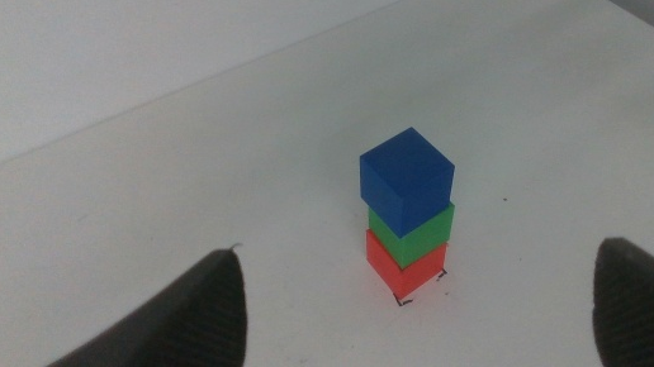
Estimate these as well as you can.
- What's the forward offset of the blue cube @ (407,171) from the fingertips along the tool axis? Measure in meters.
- The blue cube @ (407,171): 0.270 m.
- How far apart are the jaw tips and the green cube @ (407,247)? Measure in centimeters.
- Close to 33.2 cm.
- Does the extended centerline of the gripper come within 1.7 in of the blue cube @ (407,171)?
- No.
